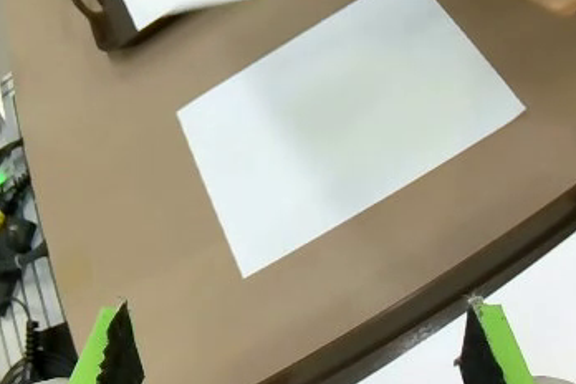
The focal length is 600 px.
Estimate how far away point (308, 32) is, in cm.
62.6
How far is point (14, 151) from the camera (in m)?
0.90
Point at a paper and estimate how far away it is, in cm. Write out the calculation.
Location: (381, 91)
Edges: (210, 195), (468, 40)
Span in pixels = sqrt((468 - 210)**2 + (195 - 40)**2) = 301 px
Physical span ~ 29.4 cm
Distance = focal length * physical span / span in pixels = 600 * 29.4 / 301 = 58.6 cm
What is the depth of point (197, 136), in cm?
61.7
